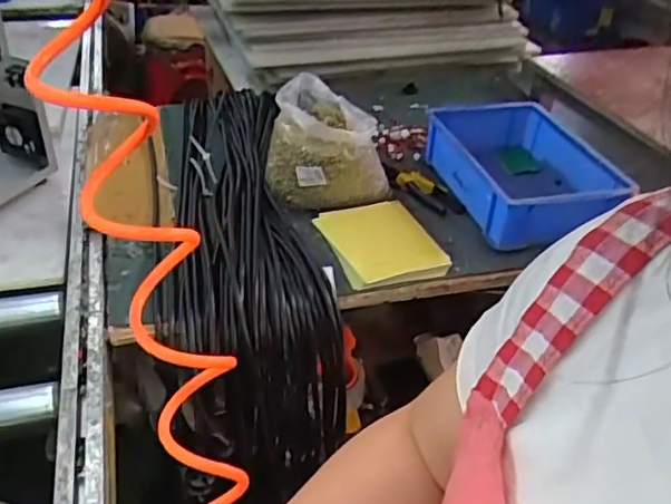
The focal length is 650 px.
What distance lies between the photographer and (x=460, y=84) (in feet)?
4.55

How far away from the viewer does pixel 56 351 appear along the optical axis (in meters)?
0.82

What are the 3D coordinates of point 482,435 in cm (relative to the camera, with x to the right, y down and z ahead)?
(6.9, 8.7, 30.8)

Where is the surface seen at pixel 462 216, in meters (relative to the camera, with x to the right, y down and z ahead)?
(0.186, -0.052, 0.959)

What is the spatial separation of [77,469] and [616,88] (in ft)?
4.19

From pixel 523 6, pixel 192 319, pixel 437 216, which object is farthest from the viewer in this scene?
pixel 523 6

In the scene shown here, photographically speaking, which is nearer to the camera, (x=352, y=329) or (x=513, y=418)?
(x=513, y=418)

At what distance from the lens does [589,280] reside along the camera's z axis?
27.3 centimetres

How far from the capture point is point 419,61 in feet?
4.49

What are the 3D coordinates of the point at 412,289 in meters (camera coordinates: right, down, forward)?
(0.099, 0.048, 0.838)

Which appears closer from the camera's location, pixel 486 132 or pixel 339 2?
pixel 486 132

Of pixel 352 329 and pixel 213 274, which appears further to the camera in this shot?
pixel 352 329

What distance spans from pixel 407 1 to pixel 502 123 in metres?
0.39

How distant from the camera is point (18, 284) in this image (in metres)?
0.80

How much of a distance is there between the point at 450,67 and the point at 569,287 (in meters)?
1.19

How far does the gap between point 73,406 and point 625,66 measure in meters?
1.27

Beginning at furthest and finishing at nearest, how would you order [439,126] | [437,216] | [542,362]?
[439,126] → [437,216] → [542,362]

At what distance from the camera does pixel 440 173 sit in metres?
1.04

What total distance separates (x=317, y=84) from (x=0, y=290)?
530mm

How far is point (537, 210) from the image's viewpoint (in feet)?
2.88

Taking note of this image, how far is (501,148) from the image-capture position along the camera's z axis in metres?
1.14

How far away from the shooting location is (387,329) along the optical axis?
1280 millimetres

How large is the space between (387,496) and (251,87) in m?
1.01
